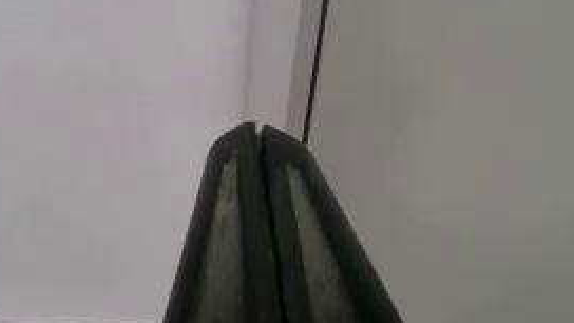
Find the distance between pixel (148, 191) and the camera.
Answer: ~78.1 cm.
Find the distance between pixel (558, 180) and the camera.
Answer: ~40.8 cm.
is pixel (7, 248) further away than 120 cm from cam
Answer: No.
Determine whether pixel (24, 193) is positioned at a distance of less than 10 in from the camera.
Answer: No.
